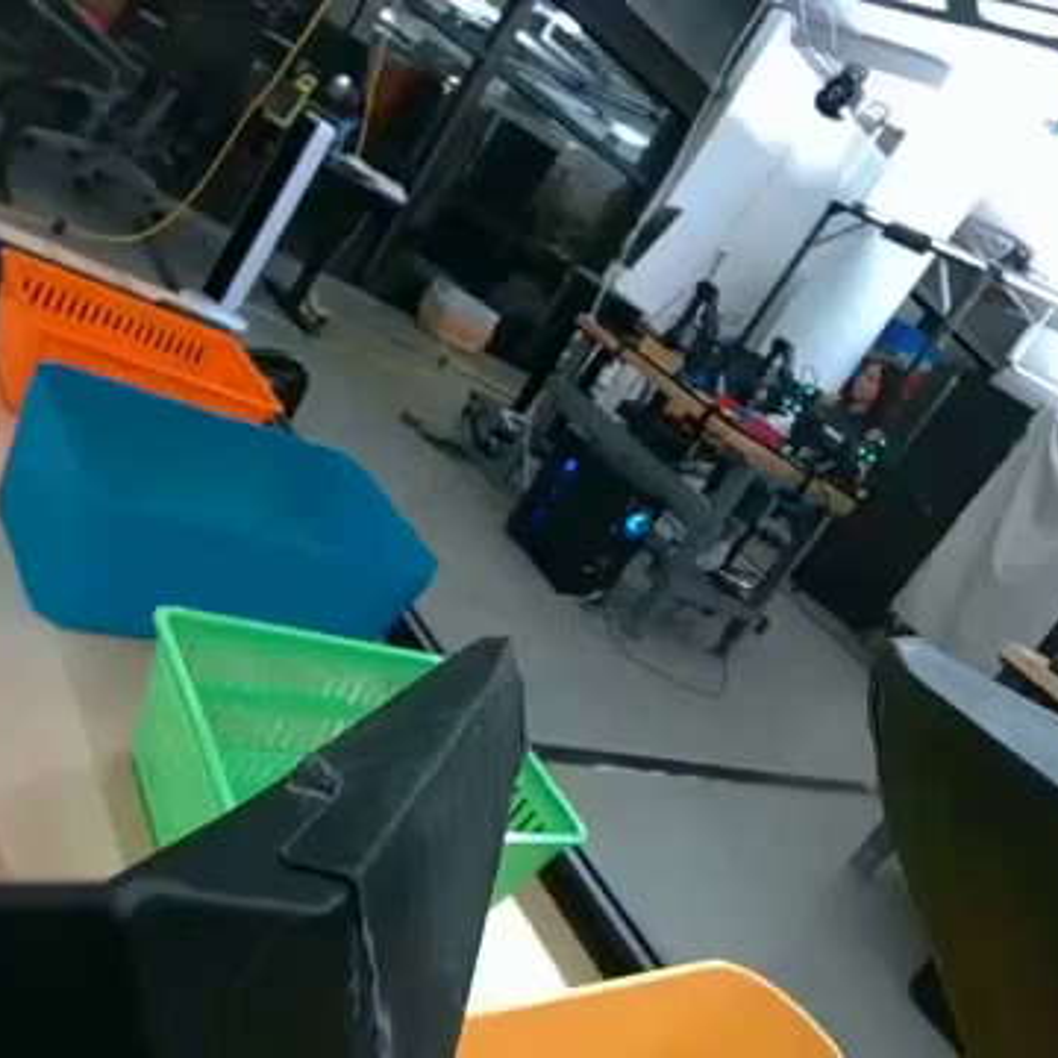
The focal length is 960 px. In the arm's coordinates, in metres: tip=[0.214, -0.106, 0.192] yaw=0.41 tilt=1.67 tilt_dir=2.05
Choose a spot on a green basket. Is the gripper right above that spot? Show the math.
Green basket: pixel (257, 692)
Spot straight below the gripper: below the image
Gap right in the image: about -0.066 m
Gap up in the image: about 0.246 m
Image right, in the arm's axes = (cos(yaw), sin(yaw)) = (cos(0.41), sin(0.41)) = (0.917, 0.399)
Image up, in the arm's axes = (-sin(yaw), cos(yaw)) = (-0.399, 0.917)
Move = gap right * image right + gap up * image up = -0.066 * (0.917, 0.399) + 0.246 * (-0.399, 0.917) = (-0.159, 0.199) m
Target = tip + move = (0.214, -0.106) + (-0.159, 0.199) = (0.055, 0.093) m
Distance to move = sqrt((-0.159)^2 + 0.199^2) = 0.255 m
Lined up (within 0.02 m)? 0.255 >= 0.02, so no
